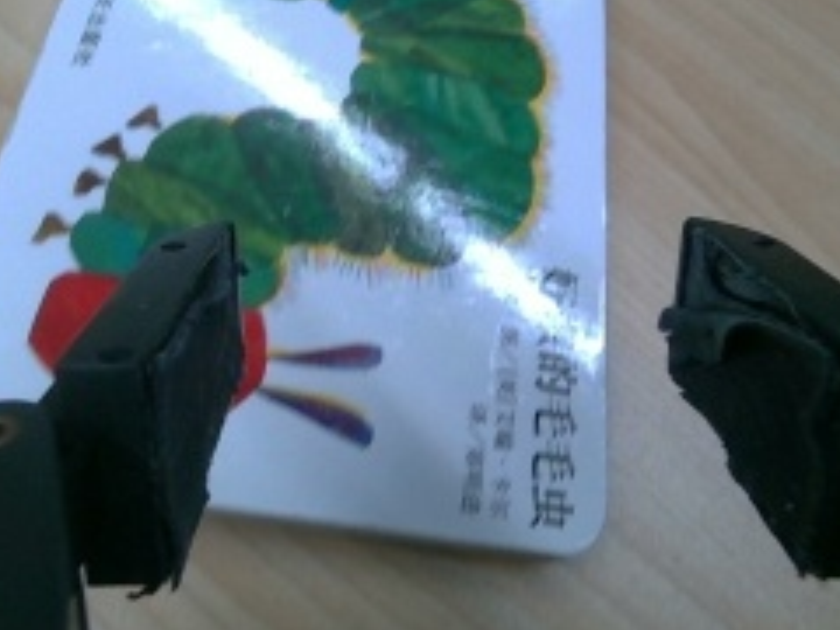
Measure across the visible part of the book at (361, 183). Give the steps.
Actual size ≈ 13.0 cm
Endpoints: (18, 115), (602, 231)
Size in the image = √((602 - 18)² + (231 - 115)²) = 595 px
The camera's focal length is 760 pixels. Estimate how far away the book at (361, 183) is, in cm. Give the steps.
Distance from the camera = focal length × actual size / size in the image = 760 × 13.0 / 595 = 16.6 cm
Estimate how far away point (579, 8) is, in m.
0.20
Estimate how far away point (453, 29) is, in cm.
19.1
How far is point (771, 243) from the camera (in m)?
0.09
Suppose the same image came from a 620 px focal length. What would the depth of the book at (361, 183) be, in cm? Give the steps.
Distance from the camera = focal length × actual size / size in the image = 620 × 13.0 / 595 = 13.5 cm
